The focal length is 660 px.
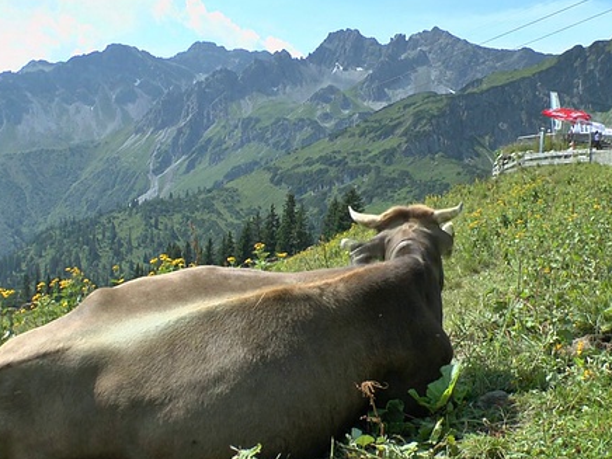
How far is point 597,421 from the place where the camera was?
5013 mm

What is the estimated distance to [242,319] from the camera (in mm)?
5577

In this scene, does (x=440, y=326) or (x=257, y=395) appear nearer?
(x=257, y=395)

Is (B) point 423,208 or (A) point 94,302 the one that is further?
(B) point 423,208

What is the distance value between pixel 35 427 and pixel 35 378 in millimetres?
375

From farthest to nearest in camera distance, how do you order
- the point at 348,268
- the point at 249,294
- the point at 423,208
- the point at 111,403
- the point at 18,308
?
the point at 18,308 → the point at 423,208 → the point at 348,268 → the point at 249,294 → the point at 111,403

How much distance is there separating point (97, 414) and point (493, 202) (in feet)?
62.4

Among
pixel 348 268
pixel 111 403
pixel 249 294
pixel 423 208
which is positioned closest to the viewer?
pixel 111 403

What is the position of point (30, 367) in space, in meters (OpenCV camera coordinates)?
(-2.20, 1.10, 5.30)

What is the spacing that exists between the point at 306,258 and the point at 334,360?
12615mm

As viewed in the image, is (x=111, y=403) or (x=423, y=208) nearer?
(x=111, y=403)

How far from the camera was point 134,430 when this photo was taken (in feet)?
16.4

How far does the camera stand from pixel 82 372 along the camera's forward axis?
5.19m

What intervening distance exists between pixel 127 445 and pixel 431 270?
381 cm

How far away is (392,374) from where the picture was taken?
5.95m

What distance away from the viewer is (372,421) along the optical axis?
566 centimetres

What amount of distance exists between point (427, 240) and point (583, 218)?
655 centimetres

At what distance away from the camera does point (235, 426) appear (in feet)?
16.5

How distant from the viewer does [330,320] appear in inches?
228

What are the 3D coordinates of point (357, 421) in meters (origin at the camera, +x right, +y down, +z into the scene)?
(0.45, 1.67, 5.73)

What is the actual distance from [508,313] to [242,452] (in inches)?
170

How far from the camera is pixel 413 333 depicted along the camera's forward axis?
6169 mm

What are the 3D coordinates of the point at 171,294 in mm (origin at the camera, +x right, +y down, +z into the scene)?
(-1276, 615, 6311)
